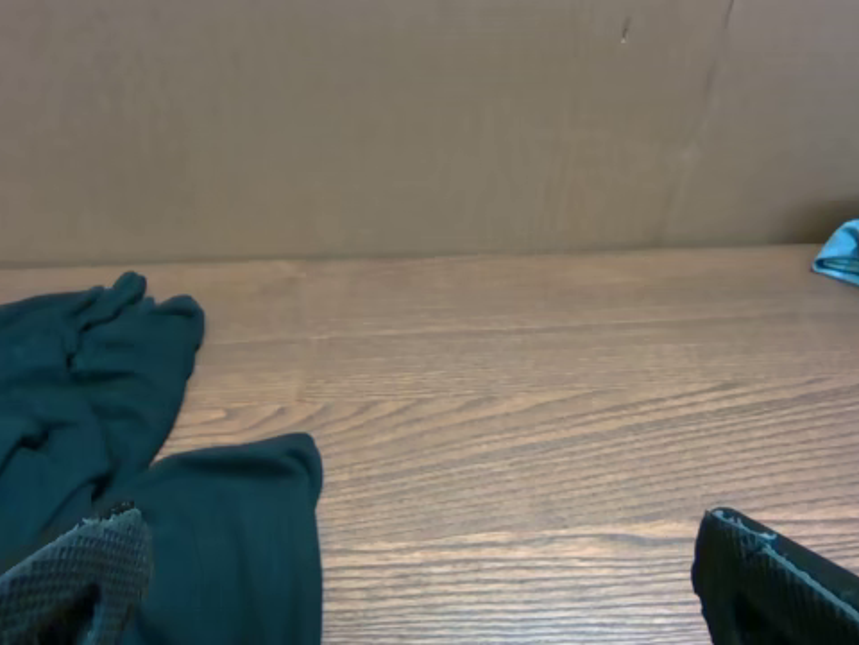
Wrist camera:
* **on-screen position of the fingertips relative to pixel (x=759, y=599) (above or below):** Above.
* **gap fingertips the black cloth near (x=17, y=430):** 326 millimeters.
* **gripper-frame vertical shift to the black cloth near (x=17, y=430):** Down 126 millimeters.
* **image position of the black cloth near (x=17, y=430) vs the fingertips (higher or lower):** Higher.
